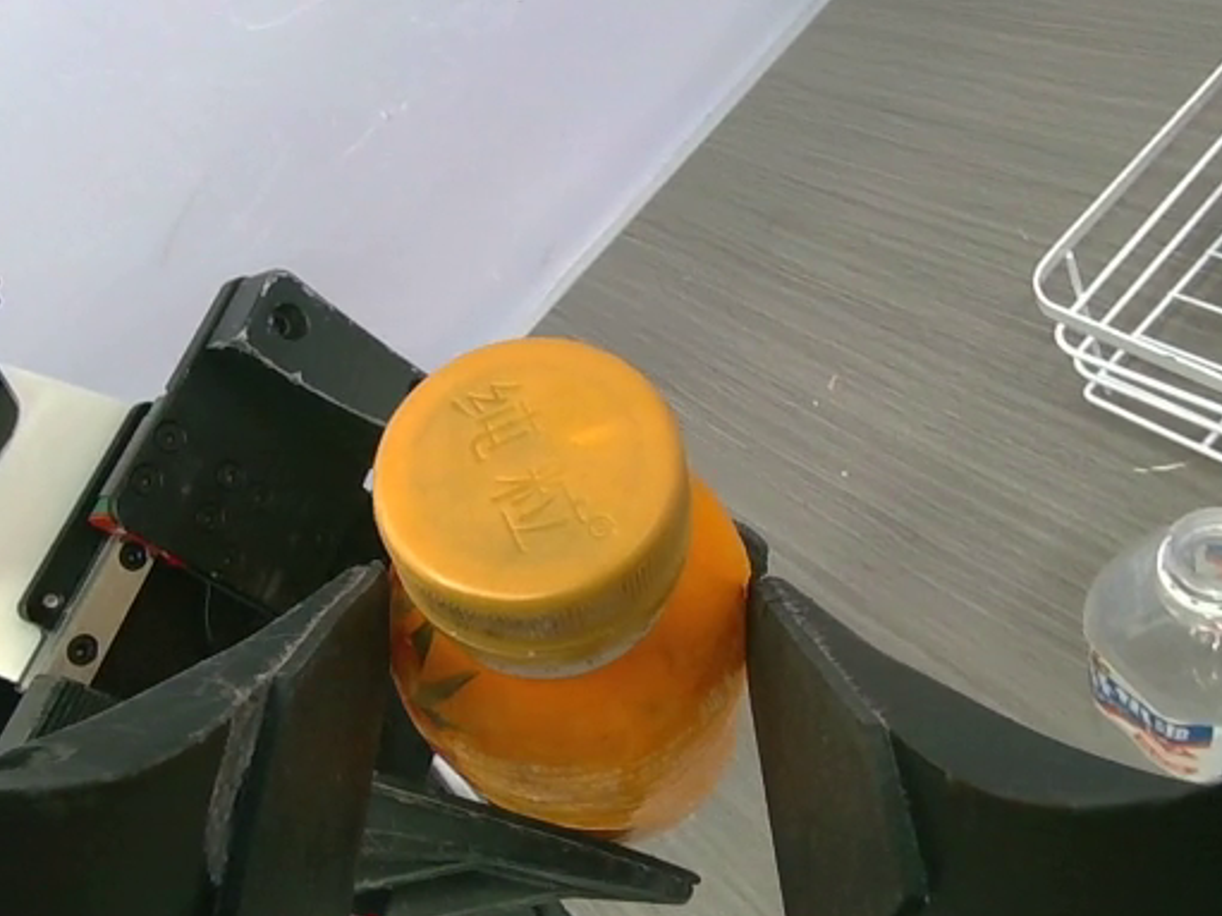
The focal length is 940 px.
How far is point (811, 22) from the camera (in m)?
0.757
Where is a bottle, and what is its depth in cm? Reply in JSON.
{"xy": [570, 572], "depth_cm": 10.3}
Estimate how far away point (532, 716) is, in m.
0.130
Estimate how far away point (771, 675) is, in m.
0.121
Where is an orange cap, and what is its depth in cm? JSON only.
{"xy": [532, 477], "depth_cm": 10.9}
